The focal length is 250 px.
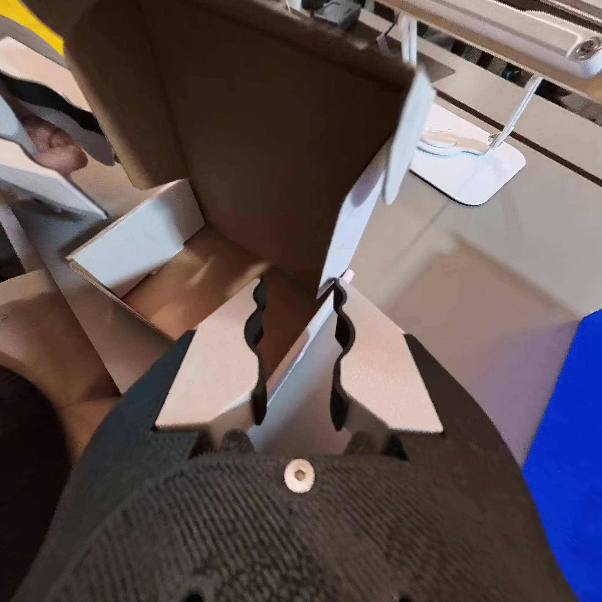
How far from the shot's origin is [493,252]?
0.27m

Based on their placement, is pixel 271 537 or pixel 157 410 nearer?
pixel 271 537

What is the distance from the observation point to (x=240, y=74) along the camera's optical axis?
0.11 m

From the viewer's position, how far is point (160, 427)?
0.06 meters

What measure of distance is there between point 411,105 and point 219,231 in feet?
0.66

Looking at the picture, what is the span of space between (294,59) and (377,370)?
0.11 m

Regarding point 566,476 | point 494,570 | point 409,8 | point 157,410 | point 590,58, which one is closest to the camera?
point 494,570

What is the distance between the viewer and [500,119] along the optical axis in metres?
0.40

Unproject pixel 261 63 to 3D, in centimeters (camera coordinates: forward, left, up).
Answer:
(10.0, 1.6, 9.4)

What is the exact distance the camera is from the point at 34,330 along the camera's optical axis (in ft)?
0.87

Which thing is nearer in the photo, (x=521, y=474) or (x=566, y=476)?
(x=521, y=474)

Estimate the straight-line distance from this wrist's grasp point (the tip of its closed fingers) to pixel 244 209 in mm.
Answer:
75

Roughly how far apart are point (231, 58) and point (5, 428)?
0.29 m

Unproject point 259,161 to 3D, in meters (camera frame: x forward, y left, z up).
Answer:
(0.143, 0.023, 0.079)

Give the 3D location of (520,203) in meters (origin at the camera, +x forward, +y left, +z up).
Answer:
(0.312, -0.271, 0.121)

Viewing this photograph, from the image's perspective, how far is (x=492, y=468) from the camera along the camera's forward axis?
2.16 inches

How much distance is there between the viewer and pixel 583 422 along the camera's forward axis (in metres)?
0.16

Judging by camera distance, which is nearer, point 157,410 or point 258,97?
point 157,410

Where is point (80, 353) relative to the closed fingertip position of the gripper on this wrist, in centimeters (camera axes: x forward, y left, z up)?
(11.2, 23.2, -7.0)

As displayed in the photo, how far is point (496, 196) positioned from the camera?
312 millimetres

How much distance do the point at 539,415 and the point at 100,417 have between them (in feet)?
1.24

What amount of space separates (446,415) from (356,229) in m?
0.10

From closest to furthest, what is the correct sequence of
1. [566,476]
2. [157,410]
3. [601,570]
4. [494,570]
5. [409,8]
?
[494,570] < [157,410] < [601,570] < [566,476] < [409,8]

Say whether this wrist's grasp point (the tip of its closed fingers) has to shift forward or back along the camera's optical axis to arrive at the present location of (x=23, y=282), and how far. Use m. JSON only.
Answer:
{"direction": "forward", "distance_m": 0.147}

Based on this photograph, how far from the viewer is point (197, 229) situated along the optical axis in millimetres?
234

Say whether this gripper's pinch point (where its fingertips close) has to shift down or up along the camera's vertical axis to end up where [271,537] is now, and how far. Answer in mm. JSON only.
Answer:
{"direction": "down", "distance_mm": 54}
